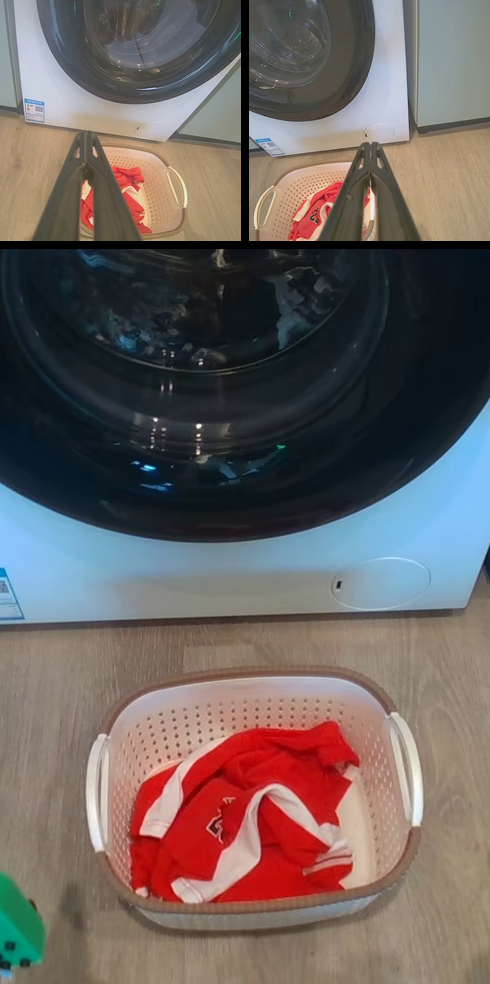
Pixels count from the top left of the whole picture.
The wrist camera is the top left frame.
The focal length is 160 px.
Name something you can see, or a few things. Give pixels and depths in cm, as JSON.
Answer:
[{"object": "basket", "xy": [155, 164], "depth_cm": 53.7}]

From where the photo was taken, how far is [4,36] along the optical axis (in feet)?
1.175

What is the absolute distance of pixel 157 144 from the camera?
788 mm

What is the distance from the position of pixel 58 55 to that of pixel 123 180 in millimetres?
409

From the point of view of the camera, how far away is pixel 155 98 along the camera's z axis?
0.510 metres

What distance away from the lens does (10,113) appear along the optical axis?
0.615 m

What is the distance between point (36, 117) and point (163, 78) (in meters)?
0.450

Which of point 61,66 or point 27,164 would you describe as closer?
point 61,66

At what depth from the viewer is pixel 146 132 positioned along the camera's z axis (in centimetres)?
70.1

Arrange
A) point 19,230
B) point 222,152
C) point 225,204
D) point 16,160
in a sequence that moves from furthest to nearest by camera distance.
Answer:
point 222,152 > point 225,204 > point 16,160 > point 19,230

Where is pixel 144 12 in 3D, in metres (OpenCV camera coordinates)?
(0.058, -0.255, 0.393)

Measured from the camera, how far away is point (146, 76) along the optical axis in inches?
18.60

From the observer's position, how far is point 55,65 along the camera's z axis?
42.8 centimetres

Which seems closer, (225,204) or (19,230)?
(19,230)

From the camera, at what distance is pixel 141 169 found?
0.577m

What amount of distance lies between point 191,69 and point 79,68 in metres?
0.293

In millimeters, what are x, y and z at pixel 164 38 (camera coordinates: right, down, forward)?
(112, -213, 445)

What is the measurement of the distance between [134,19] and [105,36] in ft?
0.262
